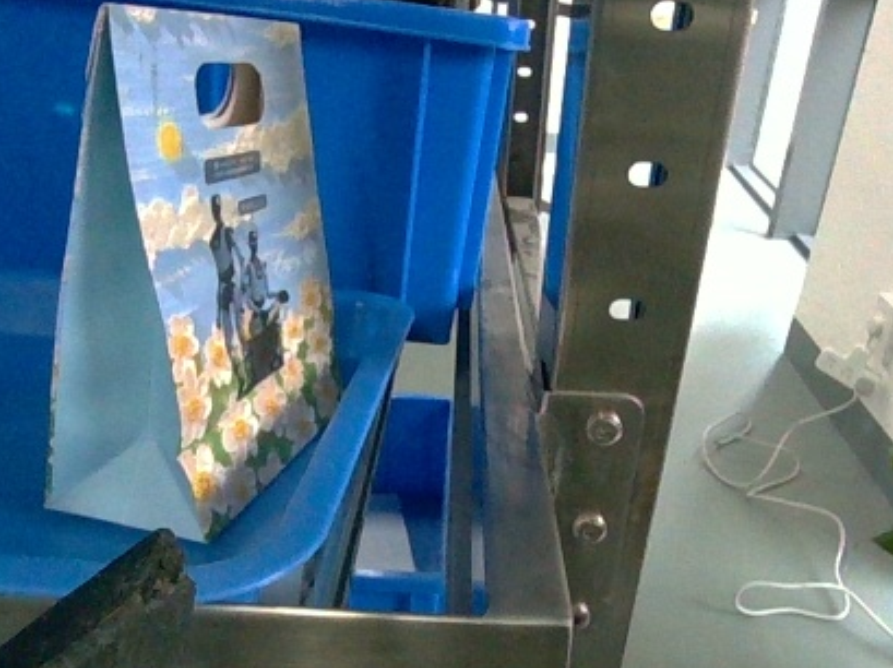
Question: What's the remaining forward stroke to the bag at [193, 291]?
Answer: 6.4 inches

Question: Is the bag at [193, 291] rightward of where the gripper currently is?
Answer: No

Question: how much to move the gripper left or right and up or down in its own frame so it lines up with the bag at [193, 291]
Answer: Left: 3.9 inches, then down: 1.7 inches

